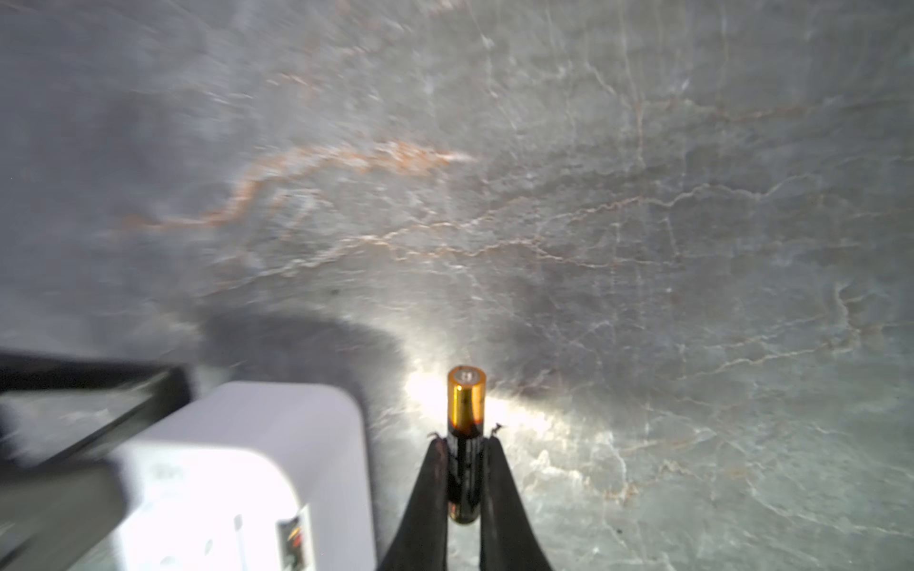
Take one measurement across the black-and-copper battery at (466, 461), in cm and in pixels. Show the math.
Physical size ≈ 4.1 cm
Opposite edges: (466, 366), (466, 523)
Size in pixels = 523 − 366 = 157 px
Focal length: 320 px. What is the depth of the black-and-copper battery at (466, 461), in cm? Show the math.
Depth = focal length × physical size / size in pixels = 320 × 4.1 / 157 = 8.4 cm
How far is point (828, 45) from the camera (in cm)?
9.5
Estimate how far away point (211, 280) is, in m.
0.146
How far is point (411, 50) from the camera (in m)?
0.117
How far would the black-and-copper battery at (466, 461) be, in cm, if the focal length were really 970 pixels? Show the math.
Depth = focal length × physical size / size in pixels = 970 × 4.1 / 157 = 25.3 cm
